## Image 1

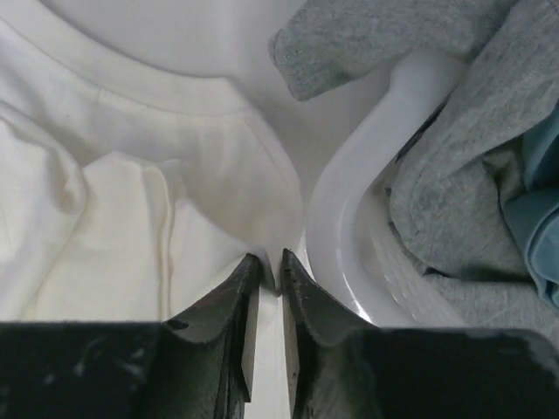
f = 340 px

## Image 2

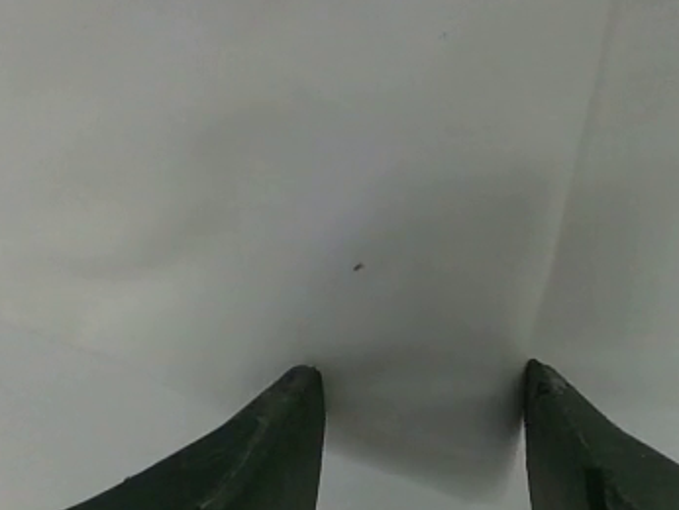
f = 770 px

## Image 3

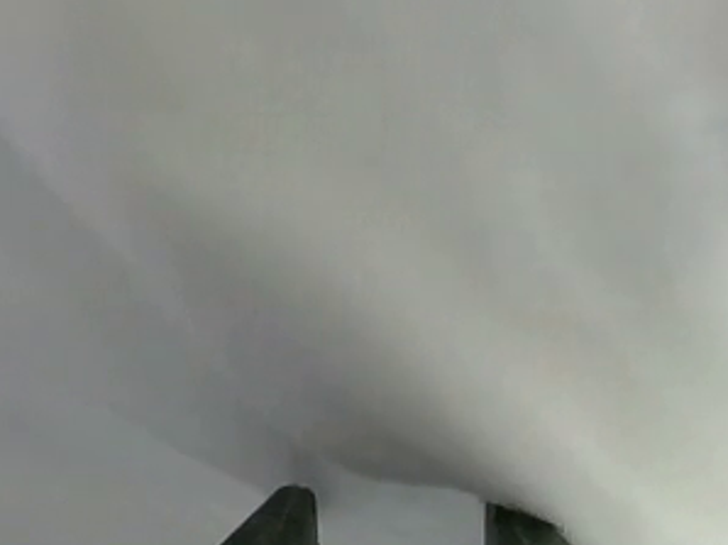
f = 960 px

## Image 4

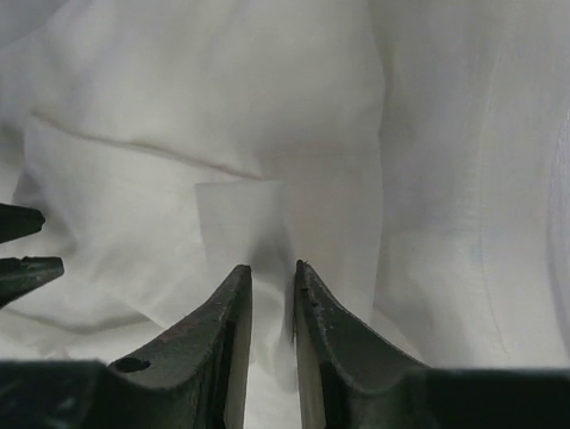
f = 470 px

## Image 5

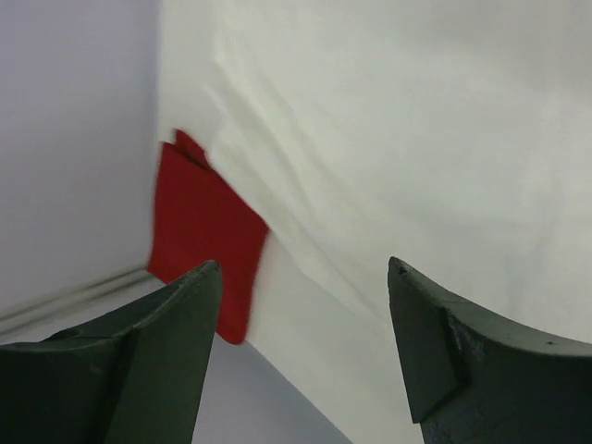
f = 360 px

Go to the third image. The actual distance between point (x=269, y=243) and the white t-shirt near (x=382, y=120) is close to 0.022 m.
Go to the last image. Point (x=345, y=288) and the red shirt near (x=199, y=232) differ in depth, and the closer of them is point (x=345, y=288).
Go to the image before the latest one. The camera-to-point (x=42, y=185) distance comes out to 0.236 m.
